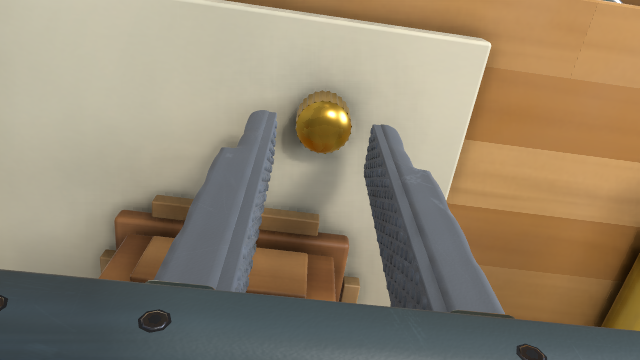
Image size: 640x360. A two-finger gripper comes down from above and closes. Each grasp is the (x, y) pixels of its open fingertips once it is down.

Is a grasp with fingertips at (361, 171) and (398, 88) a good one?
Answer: No

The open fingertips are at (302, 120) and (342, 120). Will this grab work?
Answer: No

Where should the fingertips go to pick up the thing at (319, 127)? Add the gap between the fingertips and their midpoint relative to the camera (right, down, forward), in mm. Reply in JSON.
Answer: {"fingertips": [[275, 119], [369, 117]], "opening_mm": 47, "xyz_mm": [1, -31, 235]}

